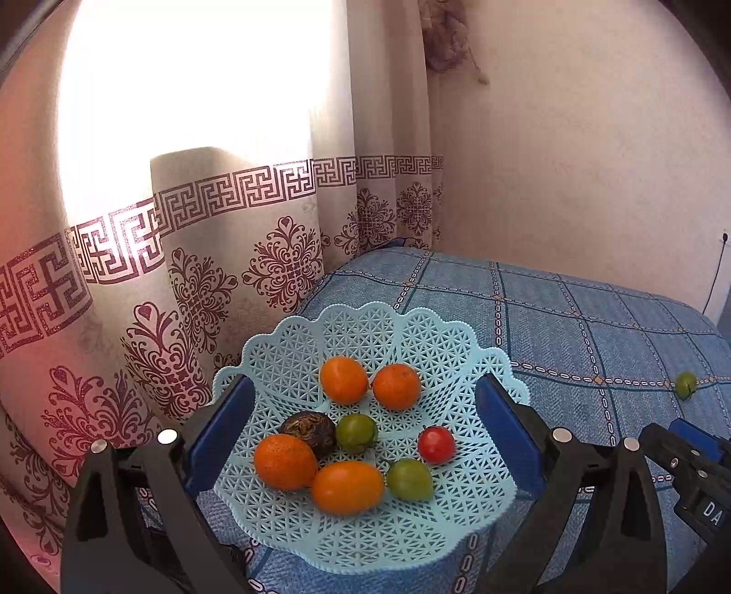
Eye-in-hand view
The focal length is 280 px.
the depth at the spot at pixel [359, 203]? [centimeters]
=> 57.9cm
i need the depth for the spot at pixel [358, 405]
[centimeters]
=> 22.1cm
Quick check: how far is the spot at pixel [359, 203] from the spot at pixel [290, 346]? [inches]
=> 16.7in
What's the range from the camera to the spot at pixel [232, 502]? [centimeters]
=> 10.4cm
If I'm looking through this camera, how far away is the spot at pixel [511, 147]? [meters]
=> 0.820m
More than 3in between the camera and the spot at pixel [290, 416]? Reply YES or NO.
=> YES
